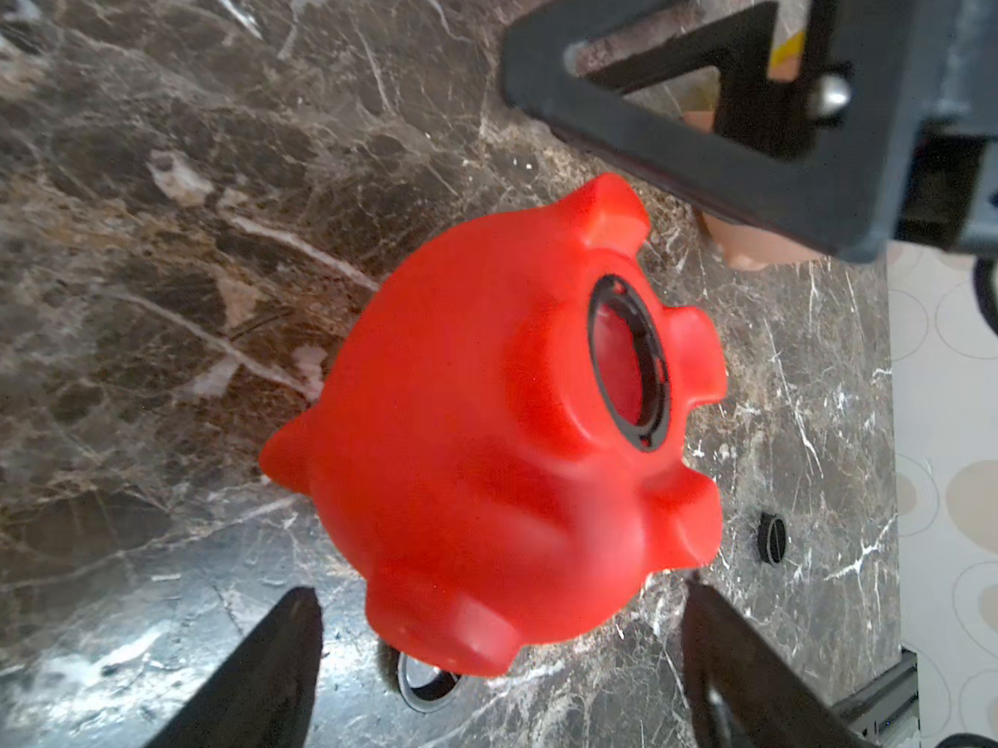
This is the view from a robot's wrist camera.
| the red piggy bank sideways distance from gripper | 3 mm left |
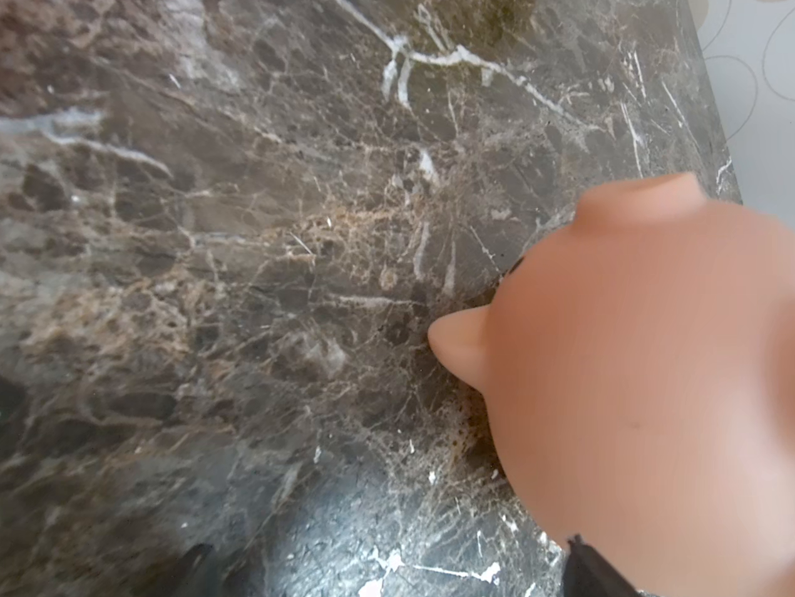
| the peach-pink piggy bank sideways distance from gripper | 66 mm right |
